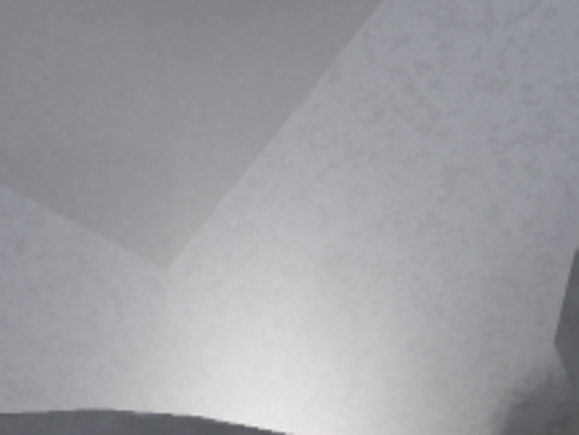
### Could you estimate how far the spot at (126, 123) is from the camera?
21.2 centimetres

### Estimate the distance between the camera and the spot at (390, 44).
21.1 centimetres

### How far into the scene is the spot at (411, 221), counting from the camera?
24.2 centimetres

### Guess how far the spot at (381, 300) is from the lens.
25.8 centimetres

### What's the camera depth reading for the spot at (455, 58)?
21.4 centimetres

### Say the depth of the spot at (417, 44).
21.1 centimetres

